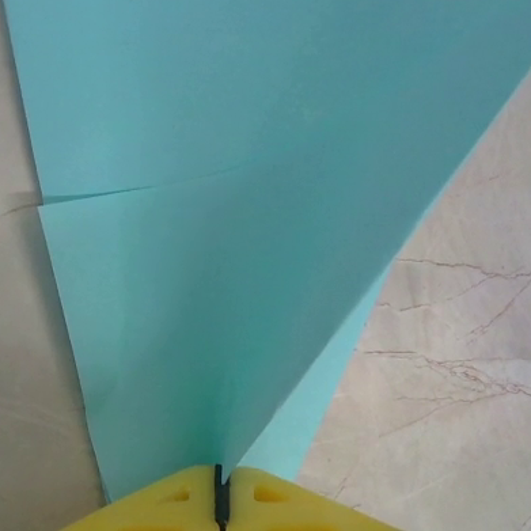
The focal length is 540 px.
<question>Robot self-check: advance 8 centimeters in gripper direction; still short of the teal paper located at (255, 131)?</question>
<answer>no</answer>
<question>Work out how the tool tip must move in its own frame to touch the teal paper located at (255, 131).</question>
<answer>right: 0.7 centimeters; up: 5.5 centimeters; forward: 4.2 centimeters</answer>
